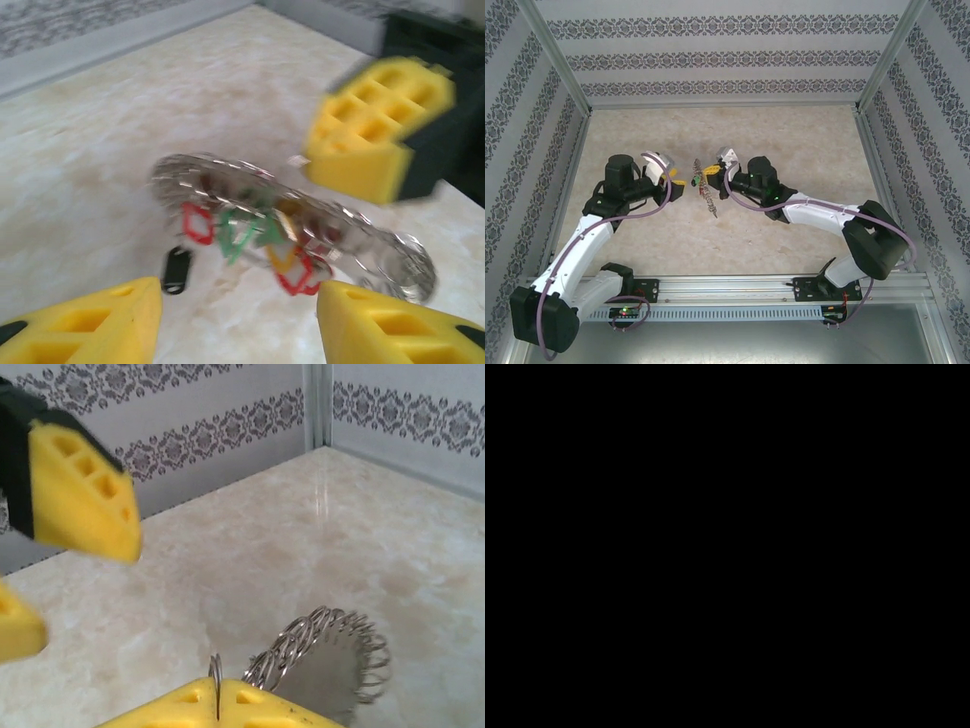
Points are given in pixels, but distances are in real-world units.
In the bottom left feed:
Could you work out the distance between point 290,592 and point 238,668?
112 mm

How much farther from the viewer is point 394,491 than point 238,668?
217 mm

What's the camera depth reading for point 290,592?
426 mm

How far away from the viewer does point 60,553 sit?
619 mm

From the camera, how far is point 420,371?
568 mm

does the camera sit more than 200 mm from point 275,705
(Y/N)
N

